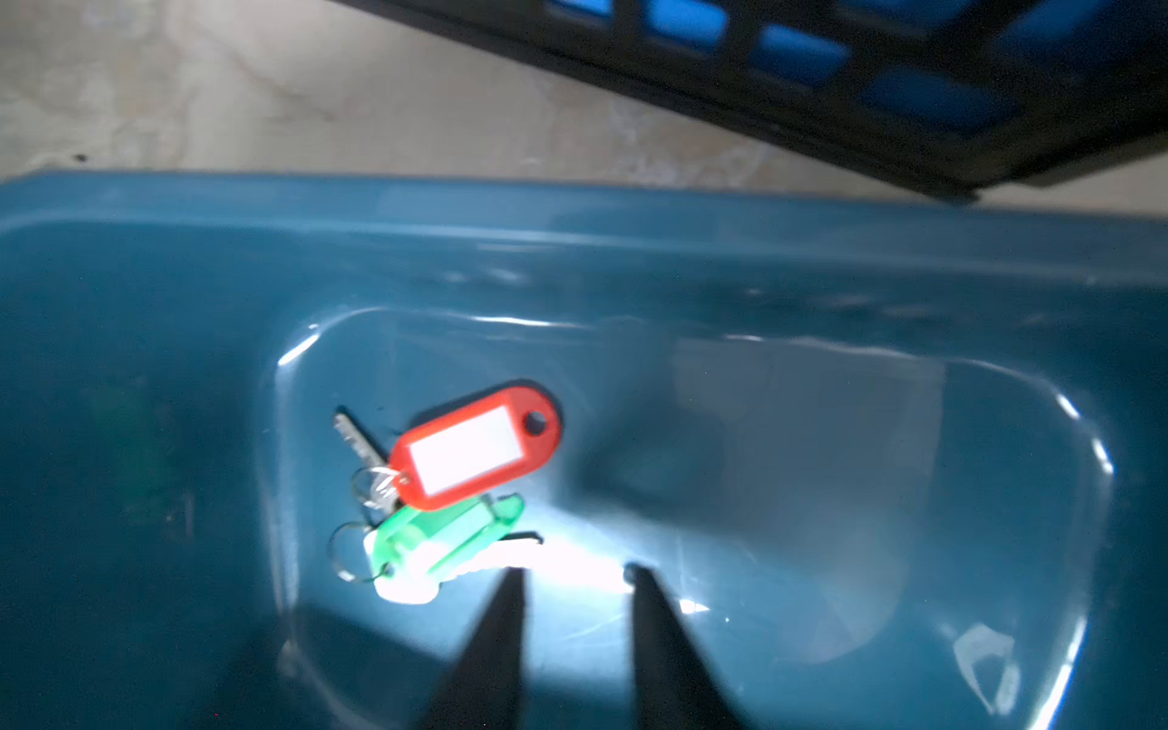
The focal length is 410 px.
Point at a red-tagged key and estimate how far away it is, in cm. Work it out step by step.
Location: (496, 439)
Opposite edges: (394, 483), (556, 413)
Apparent span = sqrt((556 - 394)^2 + (483 - 413)^2) = 176 px
Physical span ≈ 5.1 cm
Depth = focal length * physical span / apparent span = 410 * 5.1 / 176 = 11.9 cm
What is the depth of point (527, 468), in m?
0.114
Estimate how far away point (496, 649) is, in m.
0.070
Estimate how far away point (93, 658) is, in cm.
9.2
